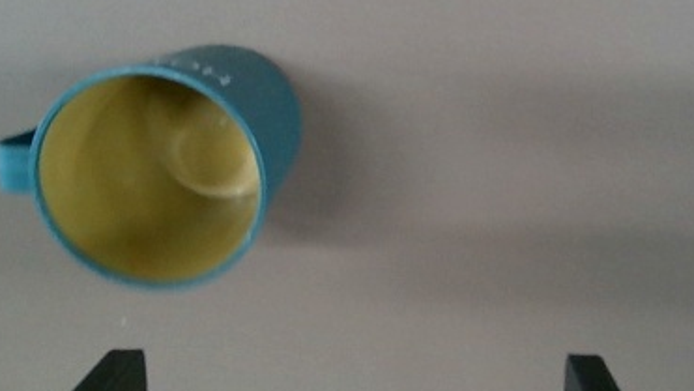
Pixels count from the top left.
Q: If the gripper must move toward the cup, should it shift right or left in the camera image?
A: Left.
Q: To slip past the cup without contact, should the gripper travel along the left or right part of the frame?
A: Right.
